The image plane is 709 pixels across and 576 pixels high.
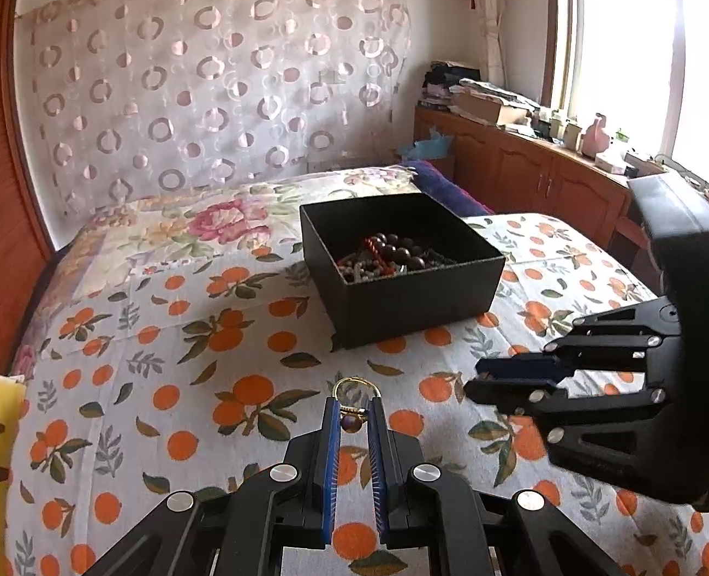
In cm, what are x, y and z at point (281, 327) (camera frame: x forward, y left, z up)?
(24.7, 5.4, -2.9)

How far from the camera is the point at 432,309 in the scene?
235 mm

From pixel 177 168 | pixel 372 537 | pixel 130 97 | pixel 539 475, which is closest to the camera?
pixel 372 537

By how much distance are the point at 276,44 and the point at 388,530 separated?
6.812 feet

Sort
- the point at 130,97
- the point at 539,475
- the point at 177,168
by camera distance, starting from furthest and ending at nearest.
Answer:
the point at 177,168, the point at 130,97, the point at 539,475

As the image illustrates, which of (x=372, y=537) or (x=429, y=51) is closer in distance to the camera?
(x=372, y=537)

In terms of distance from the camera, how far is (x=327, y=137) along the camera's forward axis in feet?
6.356

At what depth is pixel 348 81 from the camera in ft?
5.765

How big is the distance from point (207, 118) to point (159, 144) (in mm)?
309

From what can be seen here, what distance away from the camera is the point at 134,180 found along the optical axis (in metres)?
1.591

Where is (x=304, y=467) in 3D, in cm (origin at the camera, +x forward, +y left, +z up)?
(7.6, 1.3, -4.5)

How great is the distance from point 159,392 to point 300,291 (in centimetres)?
14.0

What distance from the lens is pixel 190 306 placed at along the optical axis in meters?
0.264

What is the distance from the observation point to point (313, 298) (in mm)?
274

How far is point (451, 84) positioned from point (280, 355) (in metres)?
2.114

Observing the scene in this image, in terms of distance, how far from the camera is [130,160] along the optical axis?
1.514 meters

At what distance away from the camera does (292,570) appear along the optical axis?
0.113 metres

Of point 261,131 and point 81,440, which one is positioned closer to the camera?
point 81,440

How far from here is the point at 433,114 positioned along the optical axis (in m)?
1.890

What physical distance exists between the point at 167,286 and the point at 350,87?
193.8 centimetres

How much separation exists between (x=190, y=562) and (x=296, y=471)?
0.113 ft

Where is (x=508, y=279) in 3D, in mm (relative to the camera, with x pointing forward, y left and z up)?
(307, -151, 11)

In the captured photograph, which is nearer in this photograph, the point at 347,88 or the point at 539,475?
the point at 539,475
